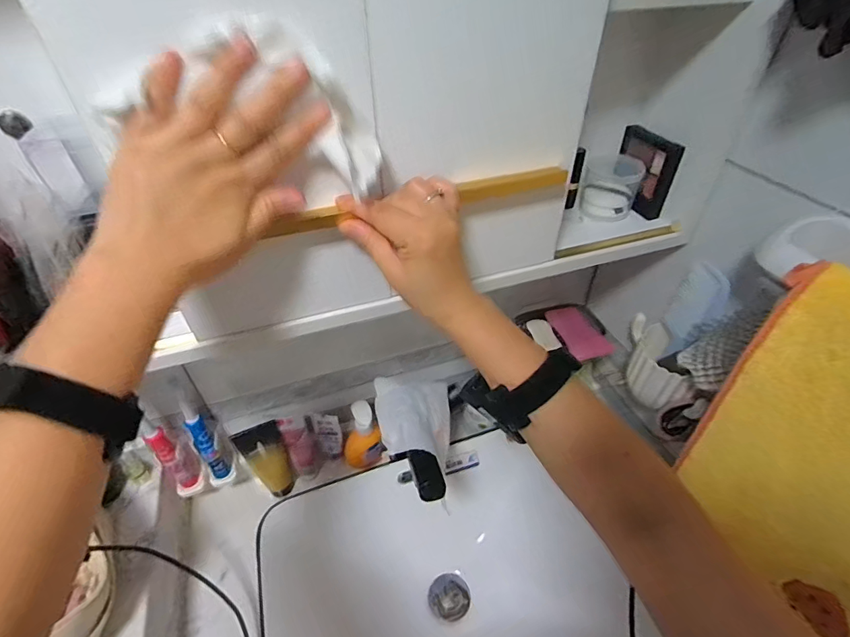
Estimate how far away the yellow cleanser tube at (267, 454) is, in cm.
64.7
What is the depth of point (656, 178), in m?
0.511
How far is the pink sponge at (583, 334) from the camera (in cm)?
63.0
